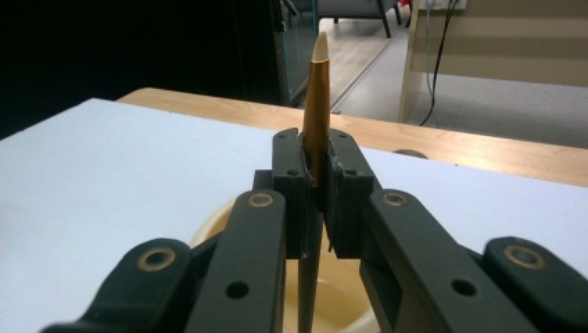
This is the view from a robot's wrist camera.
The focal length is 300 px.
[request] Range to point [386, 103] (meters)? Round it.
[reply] ~1.9 m
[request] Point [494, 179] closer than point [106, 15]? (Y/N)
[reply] Y
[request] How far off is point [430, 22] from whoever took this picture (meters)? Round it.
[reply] ~1.3 m
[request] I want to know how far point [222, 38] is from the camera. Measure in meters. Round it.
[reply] ~1.3 m
